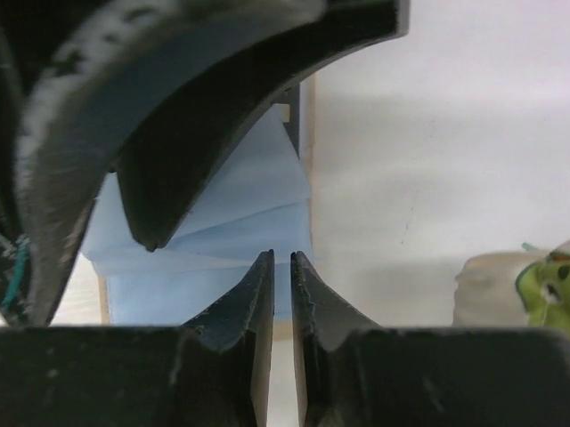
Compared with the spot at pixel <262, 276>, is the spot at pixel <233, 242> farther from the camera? Yes.
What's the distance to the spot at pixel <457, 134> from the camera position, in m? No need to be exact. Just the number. 0.21
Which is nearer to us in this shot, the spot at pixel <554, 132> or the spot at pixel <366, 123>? spot at pixel <366, 123>
